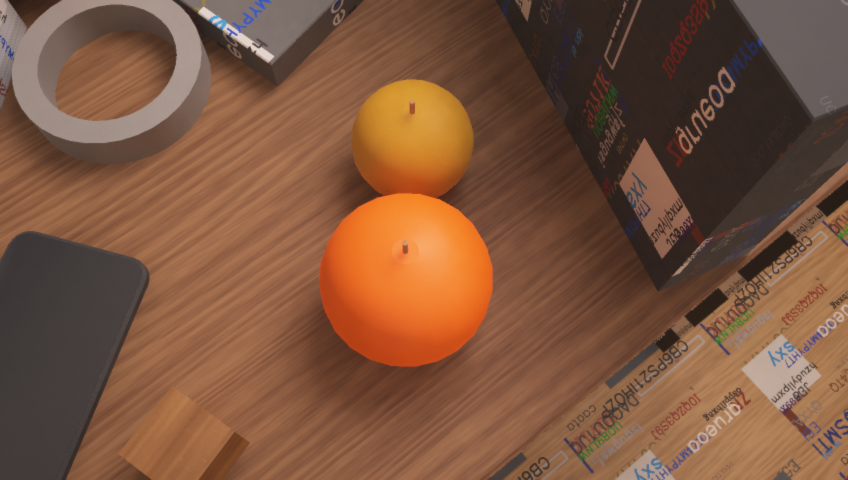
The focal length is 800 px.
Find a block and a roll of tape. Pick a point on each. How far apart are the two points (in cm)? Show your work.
Block: pixel (183, 442), depth ≈ 35.6 cm
Roll of tape: pixel (136, 128), depth ≈ 42.8 cm
Gap across the image ≈ 15.6 cm
Depth gap = 42.8 − 35.6 = 7.2 cm
Total distance = √(gap across the image² + depth gap²) = √(15.6² + 7.2²) = 17.2 cm
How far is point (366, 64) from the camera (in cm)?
47.3
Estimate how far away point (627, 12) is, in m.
0.344
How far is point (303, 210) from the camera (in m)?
0.438
